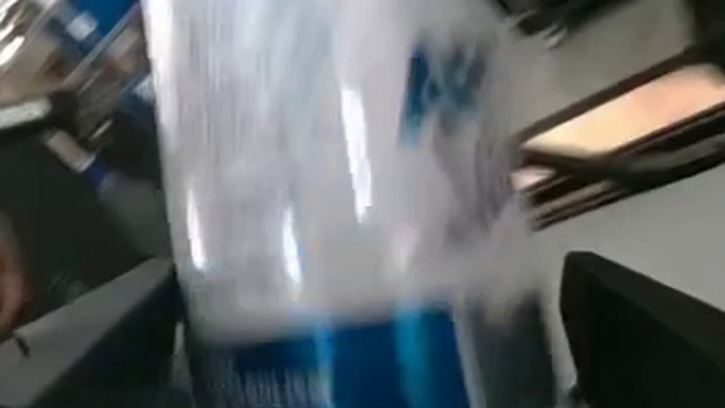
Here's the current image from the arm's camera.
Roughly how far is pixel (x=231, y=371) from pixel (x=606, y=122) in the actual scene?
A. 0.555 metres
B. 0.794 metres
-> B. 0.794 metres
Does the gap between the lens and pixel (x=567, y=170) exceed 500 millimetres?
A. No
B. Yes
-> B. Yes
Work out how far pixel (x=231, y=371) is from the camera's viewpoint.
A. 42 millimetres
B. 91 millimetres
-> B. 91 millimetres
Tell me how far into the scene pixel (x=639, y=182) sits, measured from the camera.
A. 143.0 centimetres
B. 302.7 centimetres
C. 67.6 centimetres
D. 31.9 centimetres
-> C. 67.6 centimetres
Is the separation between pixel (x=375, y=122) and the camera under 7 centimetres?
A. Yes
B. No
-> B. No
